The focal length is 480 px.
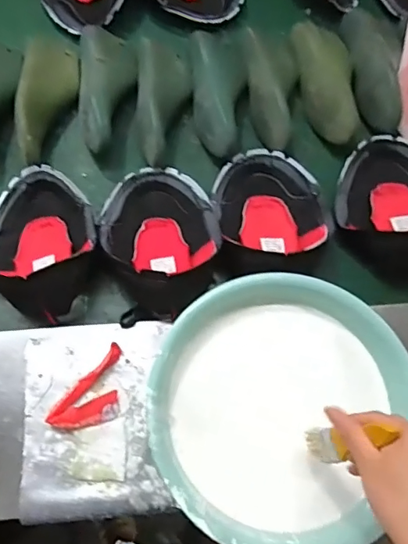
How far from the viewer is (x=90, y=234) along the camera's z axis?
669mm

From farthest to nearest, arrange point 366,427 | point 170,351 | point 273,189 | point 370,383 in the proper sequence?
point 273,189, point 370,383, point 170,351, point 366,427

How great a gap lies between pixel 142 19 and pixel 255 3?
0.21m

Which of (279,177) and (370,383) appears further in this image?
(279,177)

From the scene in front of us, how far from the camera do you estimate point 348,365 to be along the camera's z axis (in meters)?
0.65

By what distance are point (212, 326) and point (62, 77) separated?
18.60 inches

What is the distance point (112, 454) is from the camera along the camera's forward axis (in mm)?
618

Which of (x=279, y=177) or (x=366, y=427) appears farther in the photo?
(x=279, y=177)

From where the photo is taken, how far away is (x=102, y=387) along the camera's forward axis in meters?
0.65

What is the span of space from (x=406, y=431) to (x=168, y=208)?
18.37 inches

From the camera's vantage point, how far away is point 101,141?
2.385 ft

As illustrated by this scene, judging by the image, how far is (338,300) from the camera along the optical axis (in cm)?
58.5

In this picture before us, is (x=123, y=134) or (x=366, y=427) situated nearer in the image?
(x=366, y=427)

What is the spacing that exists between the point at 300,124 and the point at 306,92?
52mm

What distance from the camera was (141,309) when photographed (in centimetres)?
69.9

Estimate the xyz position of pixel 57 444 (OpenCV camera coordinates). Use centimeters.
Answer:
(-19.0, 22.4, 61.9)

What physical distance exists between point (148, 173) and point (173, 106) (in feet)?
0.38

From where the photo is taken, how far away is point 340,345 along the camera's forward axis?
65.1cm

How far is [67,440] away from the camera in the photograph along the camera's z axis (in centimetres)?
62.2

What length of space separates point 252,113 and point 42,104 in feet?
1.11

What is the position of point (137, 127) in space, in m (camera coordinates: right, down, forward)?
(-0.110, -0.235, 0.790)

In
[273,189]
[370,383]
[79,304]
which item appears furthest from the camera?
[273,189]

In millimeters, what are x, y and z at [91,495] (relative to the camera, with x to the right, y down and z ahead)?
(-143, 283, 606)
